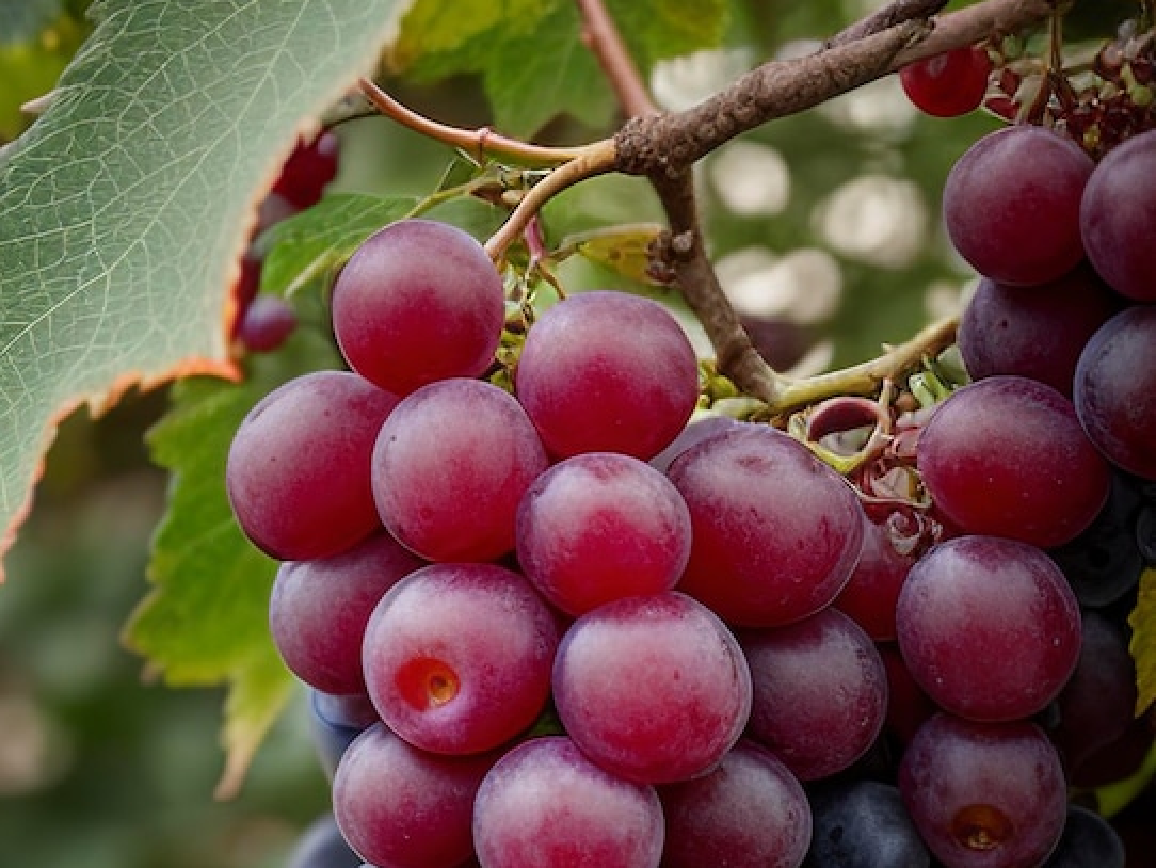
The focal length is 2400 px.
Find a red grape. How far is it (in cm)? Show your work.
Pixel: (419, 306)
Opposite edges: (338, 340), (498, 274)
Apparent span = √((498 − 338)² + (340 − 274)²) = 173 px
Physical span ≈ 2.0 cm
Distance from the camera = focal length × physical span / apparent span = 2400 × 2.0 / 173 = 27.7 cm
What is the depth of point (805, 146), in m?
0.576
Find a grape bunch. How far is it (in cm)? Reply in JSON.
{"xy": [681, 726], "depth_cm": 26.6}
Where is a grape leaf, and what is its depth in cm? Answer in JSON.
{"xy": [534, 3], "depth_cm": 44.3}
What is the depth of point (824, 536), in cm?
28.0
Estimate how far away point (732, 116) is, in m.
0.292
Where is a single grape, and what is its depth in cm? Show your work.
Pixel: (764, 525)
Opposite edges: (717, 419), (805, 615)
Apparent span = √((805 − 717)² + (615 − 419)²) = 215 px
Physical span ≈ 2.5 cm
Distance from the camera = focal length × physical span / apparent span = 2400 × 2.5 / 215 = 27.9 cm
